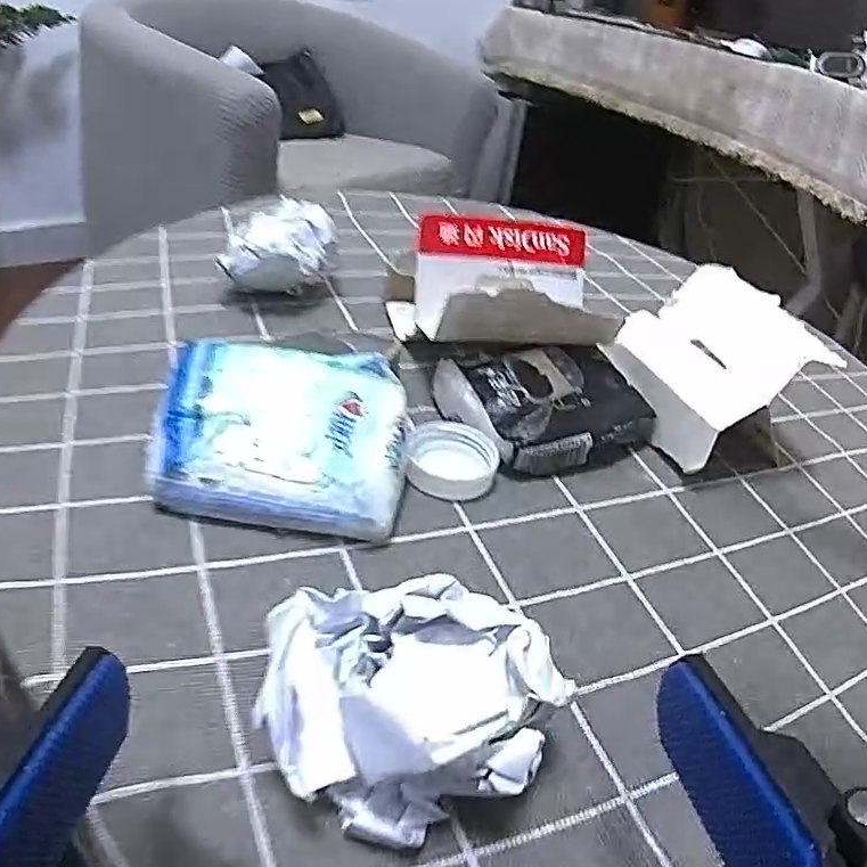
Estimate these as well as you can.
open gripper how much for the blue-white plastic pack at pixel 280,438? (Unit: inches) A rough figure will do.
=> Approximately 3 in.
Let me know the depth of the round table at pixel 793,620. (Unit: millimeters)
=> Close to 196 mm.
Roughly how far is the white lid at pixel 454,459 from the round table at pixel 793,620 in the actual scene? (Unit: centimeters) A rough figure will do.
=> About 13 cm.
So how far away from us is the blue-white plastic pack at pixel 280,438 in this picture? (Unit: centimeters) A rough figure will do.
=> 20 cm from the camera.
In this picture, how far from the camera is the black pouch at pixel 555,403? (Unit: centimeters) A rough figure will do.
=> The camera is 24 cm from the black pouch at pixel 555,403.
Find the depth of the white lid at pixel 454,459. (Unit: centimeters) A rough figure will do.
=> Its depth is about 23 cm.
